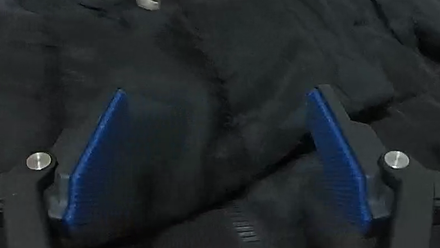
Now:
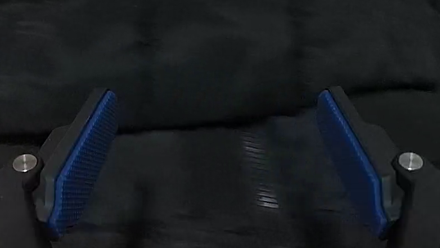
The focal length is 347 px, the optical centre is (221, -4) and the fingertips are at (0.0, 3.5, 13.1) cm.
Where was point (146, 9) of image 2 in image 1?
[97, 88]
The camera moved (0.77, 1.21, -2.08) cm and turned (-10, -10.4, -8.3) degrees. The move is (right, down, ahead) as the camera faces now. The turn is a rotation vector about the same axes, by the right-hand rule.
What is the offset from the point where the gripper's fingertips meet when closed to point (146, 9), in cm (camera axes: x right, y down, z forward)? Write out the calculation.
In image 1: (97, 88)
Lens distortion: too large to triangulate
Depth by eye ≈ 21.0 cm
Right of the camera = (x - centre x) × depth / focal length = (146 - 221) × 21.0 / 347 = -4.5 cm
Down from the camera = (y - centre y) × depth / focal length = (9 - (-4)) × 21.0 / 347 = 0.8 cm
From the fingertips = (right, down, depth) - fingertips = (-4.5, 0.8, 21.0) - (0.0, 3.5, 13.1) = (-4.5, -2.7, 7.9) cm
If I closed now, would that point be between the fingertips? no
